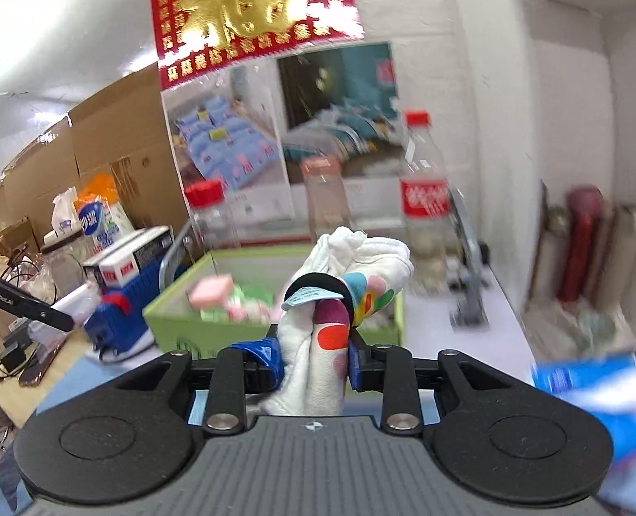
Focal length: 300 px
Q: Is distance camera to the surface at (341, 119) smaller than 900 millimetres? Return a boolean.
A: true
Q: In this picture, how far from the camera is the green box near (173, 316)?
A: 290 millimetres
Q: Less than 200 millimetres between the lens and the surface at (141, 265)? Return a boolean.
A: false
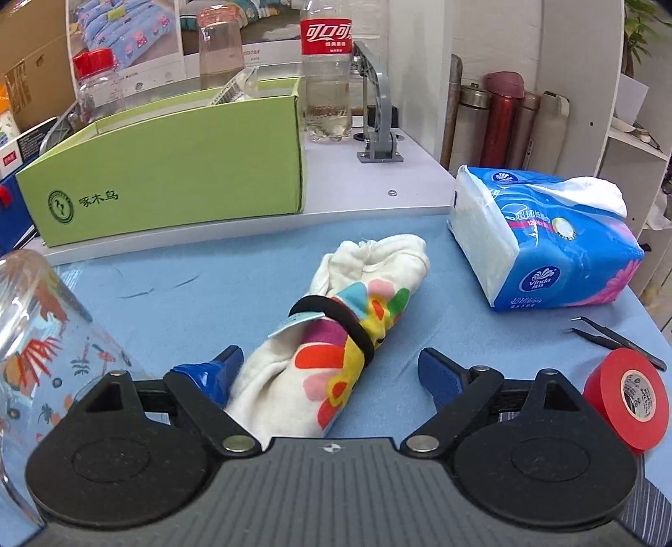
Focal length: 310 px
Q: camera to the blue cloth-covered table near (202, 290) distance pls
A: 194 millimetres
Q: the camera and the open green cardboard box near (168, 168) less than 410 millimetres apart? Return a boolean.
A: true
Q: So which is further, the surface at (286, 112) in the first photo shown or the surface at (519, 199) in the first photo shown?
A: the surface at (286, 112) in the first photo shown
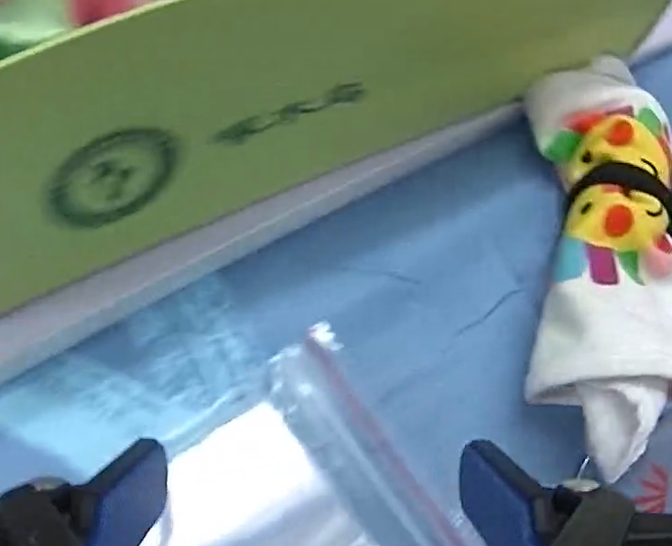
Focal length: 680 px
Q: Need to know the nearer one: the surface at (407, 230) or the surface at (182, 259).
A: the surface at (182, 259)
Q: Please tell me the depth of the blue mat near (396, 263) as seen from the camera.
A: 219 millimetres
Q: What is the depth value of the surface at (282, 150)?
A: 186 millimetres
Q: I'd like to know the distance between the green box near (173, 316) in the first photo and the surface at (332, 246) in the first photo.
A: 221 millimetres
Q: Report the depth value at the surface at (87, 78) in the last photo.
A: 124 millimetres
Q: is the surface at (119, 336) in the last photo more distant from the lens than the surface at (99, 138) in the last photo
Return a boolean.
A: true
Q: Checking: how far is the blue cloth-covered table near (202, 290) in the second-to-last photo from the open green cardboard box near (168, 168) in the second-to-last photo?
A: 92 millimetres
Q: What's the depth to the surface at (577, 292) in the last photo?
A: 187 millimetres
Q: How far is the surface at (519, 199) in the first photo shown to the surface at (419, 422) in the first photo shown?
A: 340 millimetres
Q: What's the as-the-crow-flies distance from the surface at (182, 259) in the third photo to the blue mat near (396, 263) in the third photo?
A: 69 millimetres
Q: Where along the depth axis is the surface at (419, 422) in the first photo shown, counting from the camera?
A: 56 millimetres
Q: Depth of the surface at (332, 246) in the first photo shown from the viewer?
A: 150 millimetres
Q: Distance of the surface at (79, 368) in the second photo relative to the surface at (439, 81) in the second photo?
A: 372 millimetres
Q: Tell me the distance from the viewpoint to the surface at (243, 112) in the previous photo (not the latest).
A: 175 millimetres
